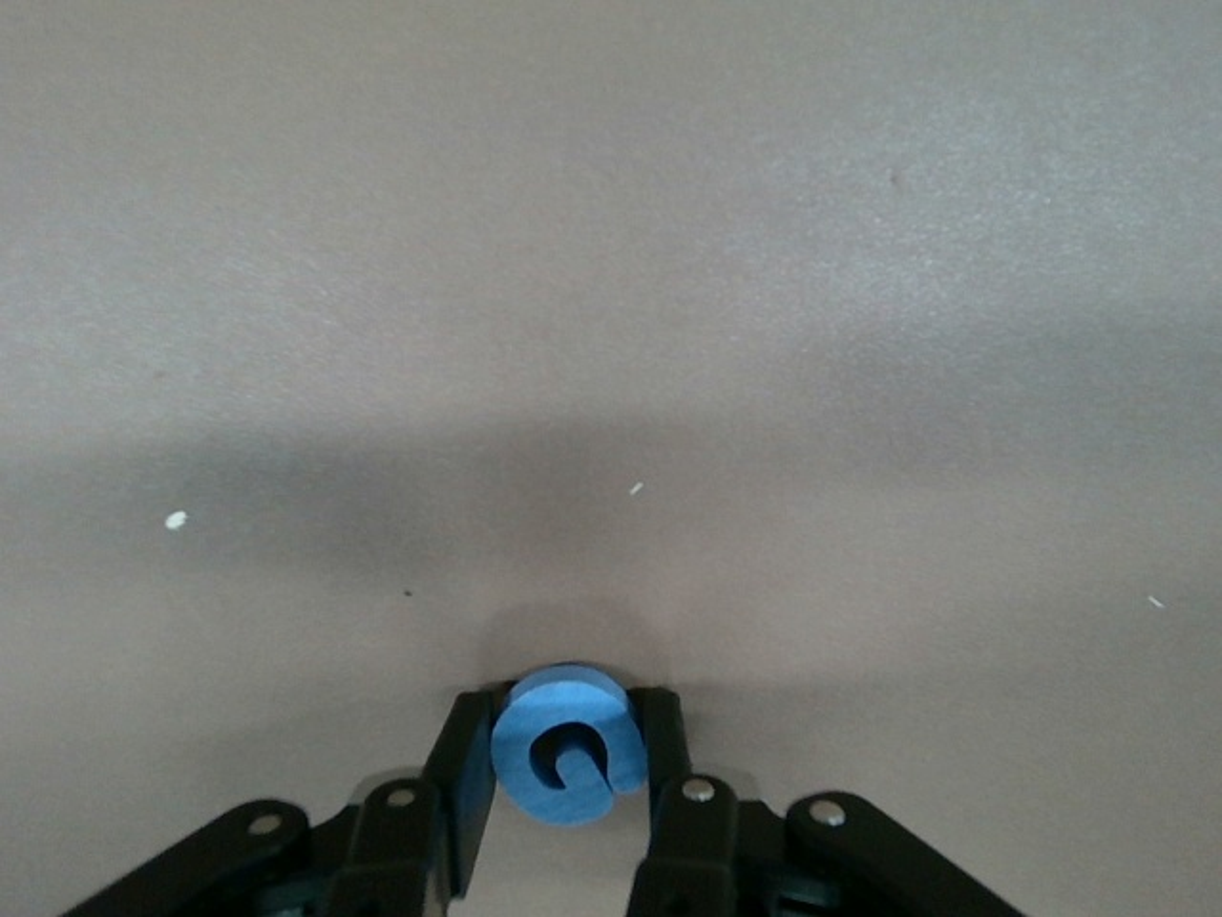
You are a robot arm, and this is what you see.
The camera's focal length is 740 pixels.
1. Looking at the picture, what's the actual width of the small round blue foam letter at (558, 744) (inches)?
1.2in.
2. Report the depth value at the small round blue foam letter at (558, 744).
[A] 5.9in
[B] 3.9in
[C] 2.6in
[A] 5.9in
